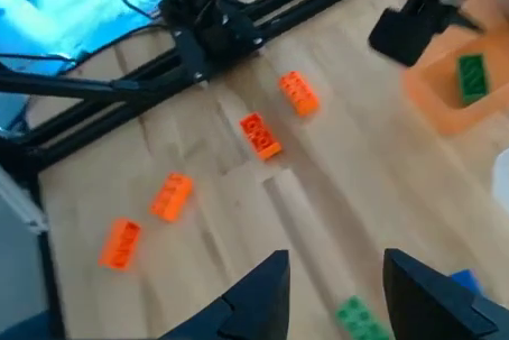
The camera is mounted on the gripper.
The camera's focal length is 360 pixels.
The estimated width of the red-orange block at (121, 244) is 3.5 cm.
The Euclidean distance from the red-orange block at (121, 244) to the green block at (368, 331) measures 32.9 cm.
Measured along its longest side, the red-orange block at (121, 244) is about 6.2 cm.
